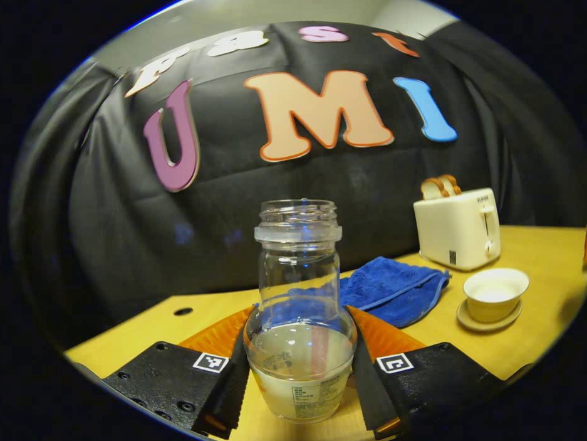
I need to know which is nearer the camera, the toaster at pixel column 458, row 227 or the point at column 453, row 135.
toaster at pixel column 458, row 227

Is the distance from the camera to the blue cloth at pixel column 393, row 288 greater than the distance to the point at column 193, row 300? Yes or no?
no

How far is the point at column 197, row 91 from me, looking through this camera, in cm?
46.0

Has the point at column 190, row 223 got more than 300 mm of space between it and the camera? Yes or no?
yes

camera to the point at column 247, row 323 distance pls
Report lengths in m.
0.101

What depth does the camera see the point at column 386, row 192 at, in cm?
47.9

